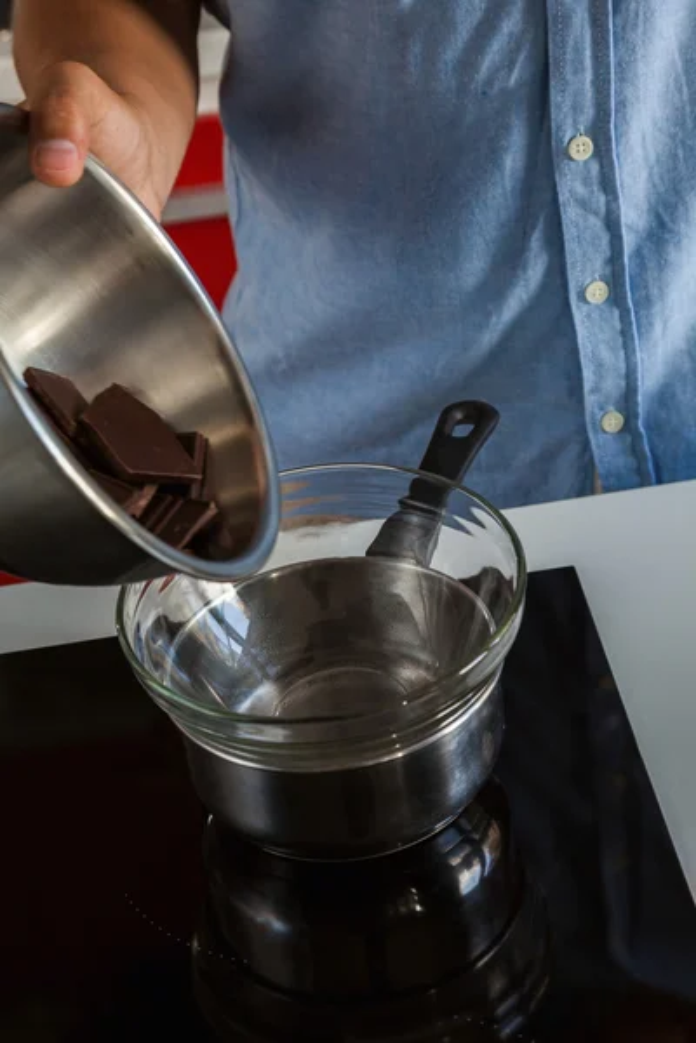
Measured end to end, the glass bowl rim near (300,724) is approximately 7 inches.
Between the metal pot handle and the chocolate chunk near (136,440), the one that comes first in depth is the chocolate chunk.
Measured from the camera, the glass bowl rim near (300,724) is 36 inches away.
